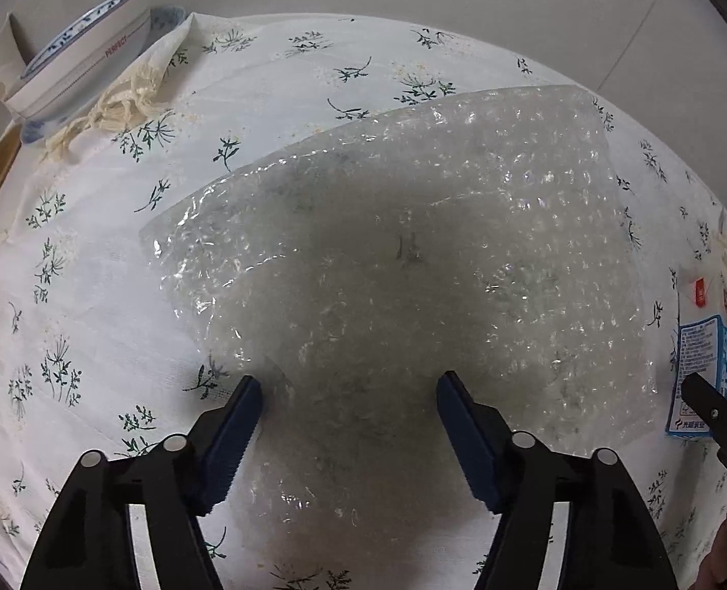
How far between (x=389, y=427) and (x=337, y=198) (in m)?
0.10

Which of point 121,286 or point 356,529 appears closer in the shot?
point 356,529

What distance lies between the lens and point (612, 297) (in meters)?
0.14

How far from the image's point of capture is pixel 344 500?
11.0cm

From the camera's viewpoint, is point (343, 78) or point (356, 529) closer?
point (356, 529)

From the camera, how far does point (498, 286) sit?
137 mm

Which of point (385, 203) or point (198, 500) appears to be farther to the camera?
point (385, 203)

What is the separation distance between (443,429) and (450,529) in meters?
0.05

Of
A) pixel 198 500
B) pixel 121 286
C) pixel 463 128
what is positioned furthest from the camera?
pixel 463 128

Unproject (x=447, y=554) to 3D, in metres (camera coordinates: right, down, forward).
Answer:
(0.041, 0.118, 0.104)

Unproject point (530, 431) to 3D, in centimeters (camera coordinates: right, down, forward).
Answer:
(7.8, 6.2, 12.0)

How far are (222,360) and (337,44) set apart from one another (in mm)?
230

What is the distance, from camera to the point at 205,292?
0.13 meters

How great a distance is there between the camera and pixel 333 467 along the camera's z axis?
11.4cm

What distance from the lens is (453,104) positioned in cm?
16.8

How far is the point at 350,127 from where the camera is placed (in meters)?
0.16

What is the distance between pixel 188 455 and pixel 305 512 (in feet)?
0.23

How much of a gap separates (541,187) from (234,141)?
0.581 feet

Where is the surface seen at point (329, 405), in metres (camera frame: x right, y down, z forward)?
(-0.013, 0.044, 0.120)

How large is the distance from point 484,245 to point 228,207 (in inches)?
4.91

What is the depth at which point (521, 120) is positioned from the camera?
169mm

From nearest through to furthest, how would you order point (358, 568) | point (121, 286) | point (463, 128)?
point (358, 568), point (121, 286), point (463, 128)

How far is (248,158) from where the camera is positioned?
14.9 cm
